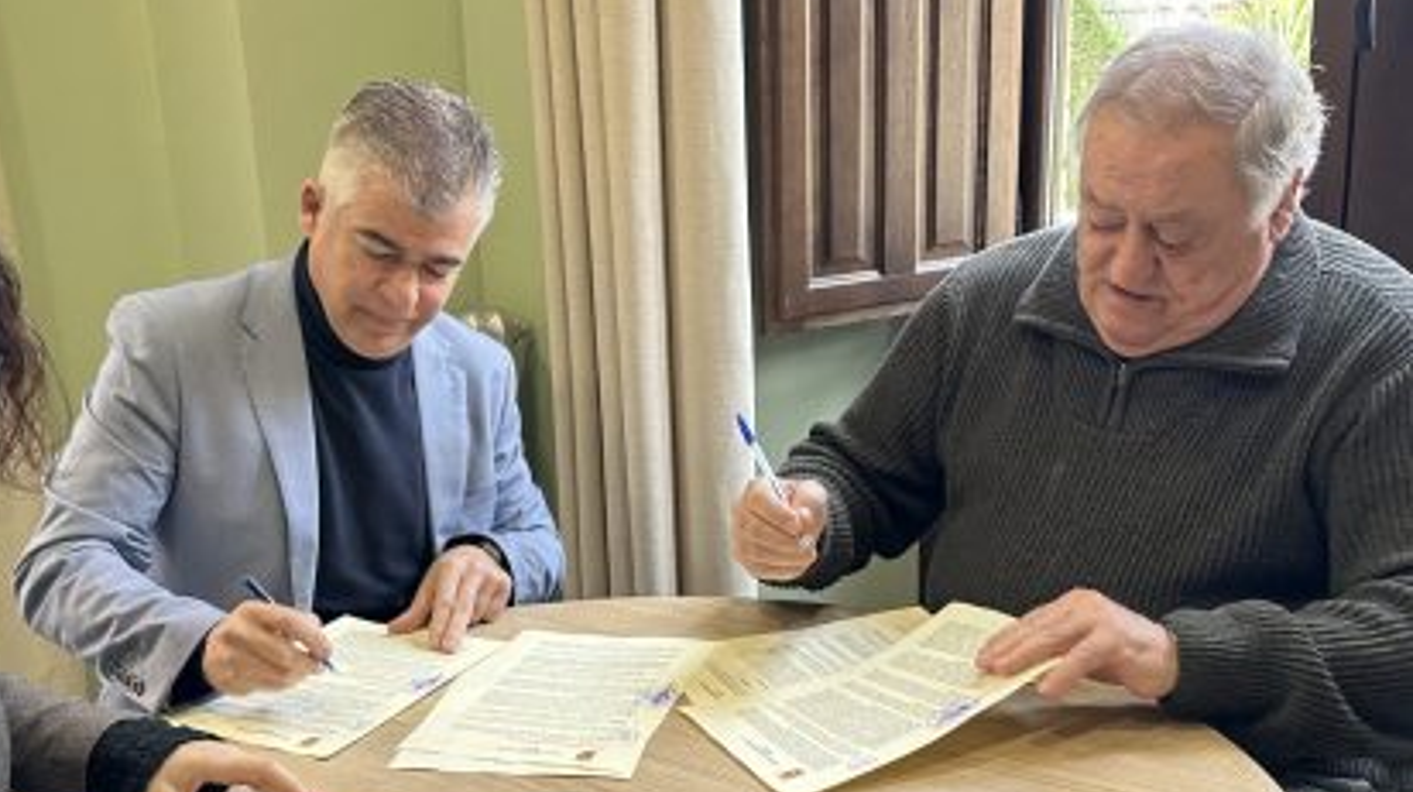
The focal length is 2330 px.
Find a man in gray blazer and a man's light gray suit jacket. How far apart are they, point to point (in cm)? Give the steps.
Man in gray blazer: pixel (303, 440), depth ≈ 226.1 cm
Man's light gray suit jacket: pixel (248, 478), depth ≈ 225.3 cm
Gap across the image ≈ 6.4 cm
Depth gap = 226.1 − 225.3 = 0.8 cm
Total distance = √(gap across the image² + depth gap²) = √(6.4² + 0.8²) = 6.4 cm
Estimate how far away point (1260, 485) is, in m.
1.951
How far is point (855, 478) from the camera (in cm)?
224.4
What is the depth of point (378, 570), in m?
2.350
